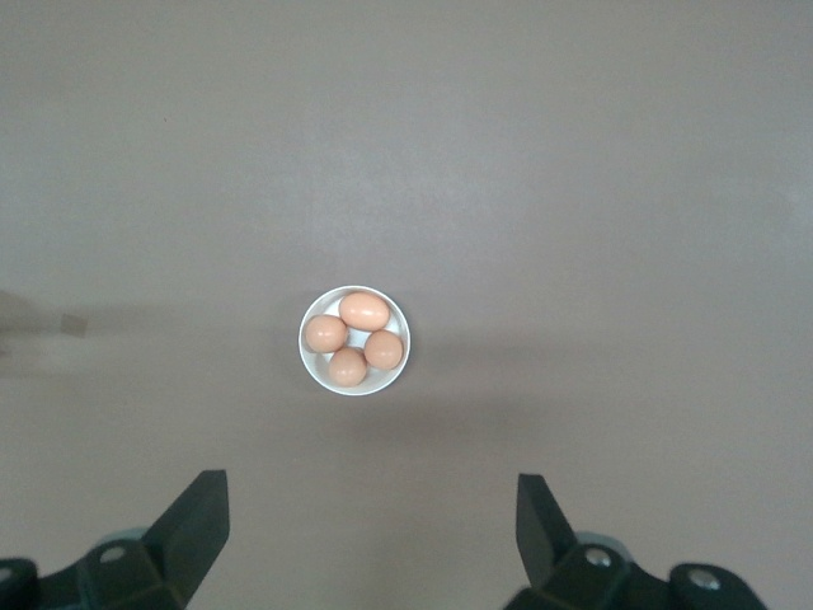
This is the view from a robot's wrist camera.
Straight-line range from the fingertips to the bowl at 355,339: 404 millimetres.
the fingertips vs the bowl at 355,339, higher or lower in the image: Lower.
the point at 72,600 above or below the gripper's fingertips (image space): Below.
